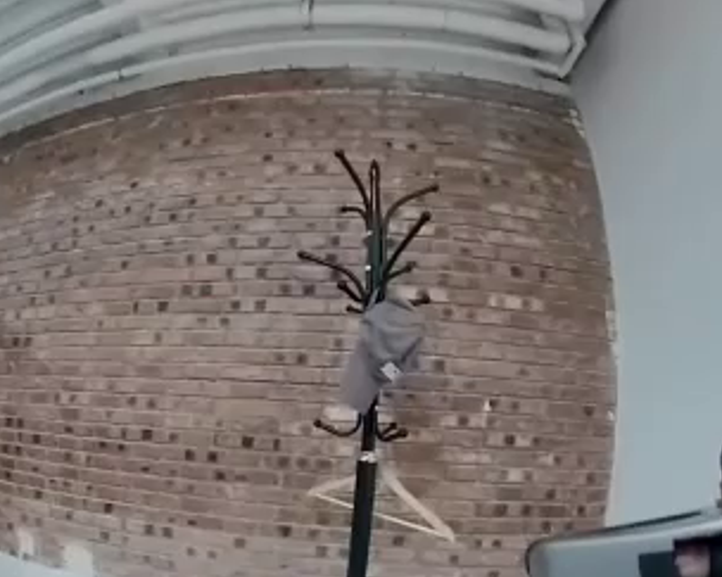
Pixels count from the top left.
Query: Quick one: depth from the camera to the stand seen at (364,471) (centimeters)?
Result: roughly 81 centimeters
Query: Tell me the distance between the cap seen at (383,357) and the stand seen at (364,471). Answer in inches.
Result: roughly 12 inches
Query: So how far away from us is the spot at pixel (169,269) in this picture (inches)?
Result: roughly 50 inches
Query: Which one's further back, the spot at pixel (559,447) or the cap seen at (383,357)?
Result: the spot at pixel (559,447)
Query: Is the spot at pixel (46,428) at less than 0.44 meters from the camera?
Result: no
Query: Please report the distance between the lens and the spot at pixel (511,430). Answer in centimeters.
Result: roughly 118 centimeters
